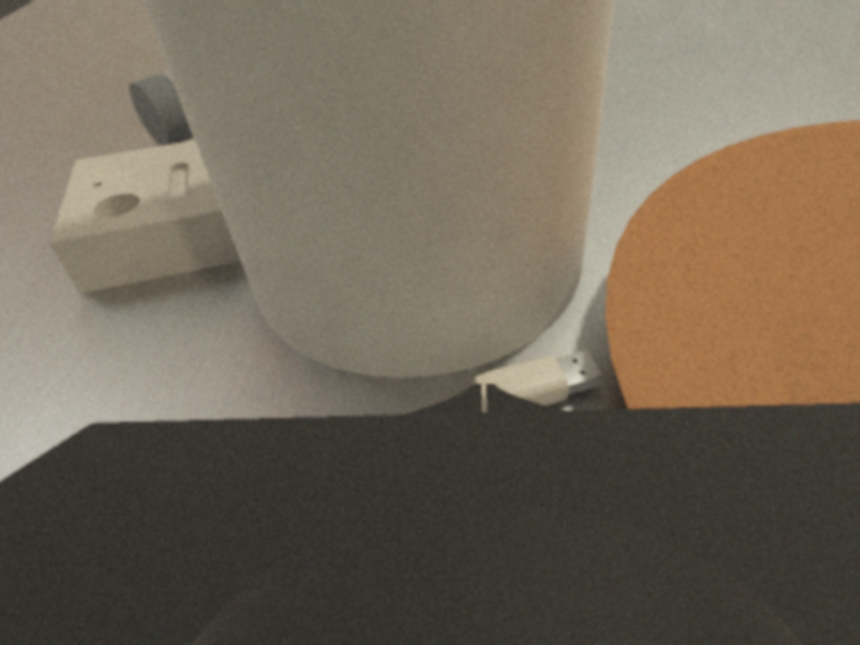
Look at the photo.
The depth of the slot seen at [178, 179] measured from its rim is 0.003 m.
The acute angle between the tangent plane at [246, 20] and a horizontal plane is 90 degrees.
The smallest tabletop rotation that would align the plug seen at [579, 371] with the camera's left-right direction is 15 degrees.
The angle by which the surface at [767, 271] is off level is 17 degrees.
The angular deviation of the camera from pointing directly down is 47 degrees.
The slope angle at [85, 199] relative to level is 1 degree.
